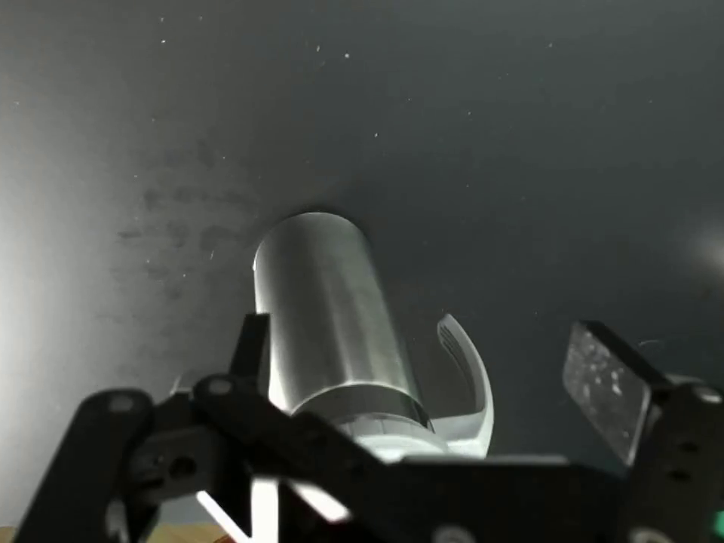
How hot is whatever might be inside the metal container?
Can't tell from the photo, since temperature doesn't show in it.
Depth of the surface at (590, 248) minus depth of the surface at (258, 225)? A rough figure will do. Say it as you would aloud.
Seven centimetres
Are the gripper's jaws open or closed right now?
They're open, with a wide gap between them.
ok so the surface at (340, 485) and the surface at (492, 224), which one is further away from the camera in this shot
The surface at (492, 224)
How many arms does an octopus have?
An octopus has eight arms.
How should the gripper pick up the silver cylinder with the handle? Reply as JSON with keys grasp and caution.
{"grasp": "close the jaws around the metal body or on the handle", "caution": "use moderate force, the smooth metal may slip, and keep it level once lifted in case it holds liquid"}
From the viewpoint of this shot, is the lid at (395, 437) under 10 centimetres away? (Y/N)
N
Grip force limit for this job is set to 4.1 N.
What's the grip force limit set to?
4.1 N
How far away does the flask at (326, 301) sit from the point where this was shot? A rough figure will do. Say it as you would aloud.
Thirty-three centimetres
